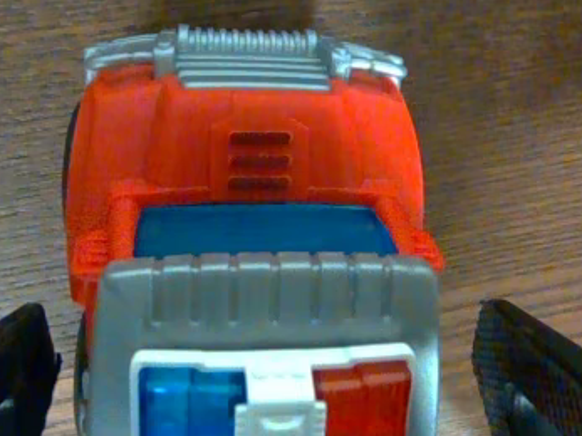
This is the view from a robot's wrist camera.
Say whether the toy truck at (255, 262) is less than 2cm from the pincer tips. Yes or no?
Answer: no
